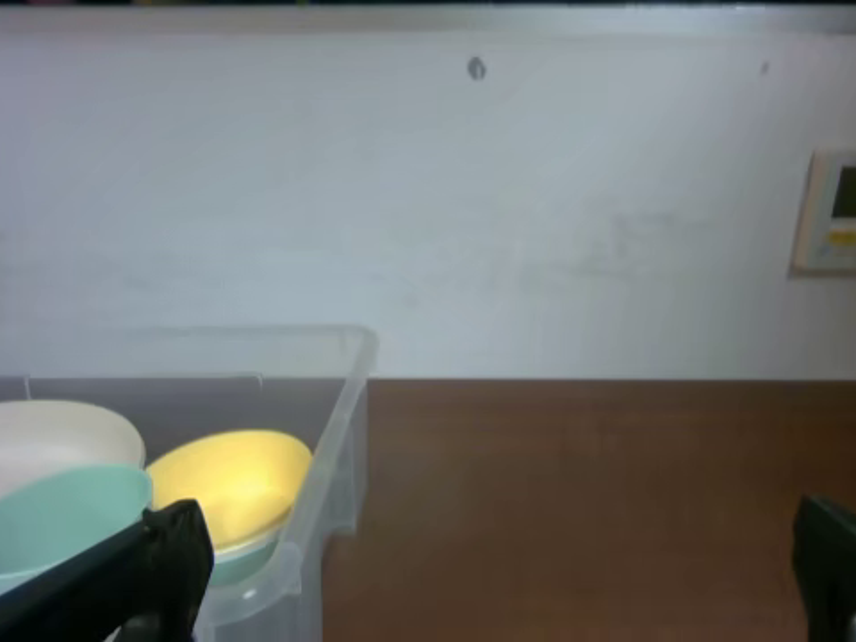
whats the distance gripper tips -> the container at (198, 382)
Give it in cm. 44.7 cm
From the fingertips, how far forward (along the gripper axis) is the yellow bowl at (238, 469) (cm)? 26.8 cm
To grab the green cup at (84, 502), do I steer left or right? left
If I wanted my jaws lined up with the yellow bowl at (238, 469), how far would I slide sideways (cm)? left by 18.7 cm
